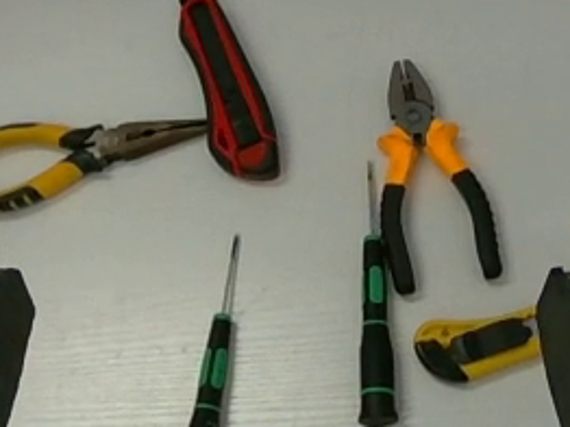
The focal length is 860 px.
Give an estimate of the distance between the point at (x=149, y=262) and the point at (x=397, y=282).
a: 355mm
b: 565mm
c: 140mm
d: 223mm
c: 140mm
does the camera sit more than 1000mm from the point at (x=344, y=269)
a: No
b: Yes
a: No
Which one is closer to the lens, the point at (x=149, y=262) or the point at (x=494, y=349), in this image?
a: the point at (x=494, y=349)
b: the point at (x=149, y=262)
a: the point at (x=494, y=349)
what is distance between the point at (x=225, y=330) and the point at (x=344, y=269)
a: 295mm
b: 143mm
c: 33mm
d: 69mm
d: 69mm
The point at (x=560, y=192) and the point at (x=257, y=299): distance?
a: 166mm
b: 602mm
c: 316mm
a: 166mm
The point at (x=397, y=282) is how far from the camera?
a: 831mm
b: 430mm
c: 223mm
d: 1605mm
b: 430mm
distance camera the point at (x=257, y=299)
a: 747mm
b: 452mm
b: 452mm
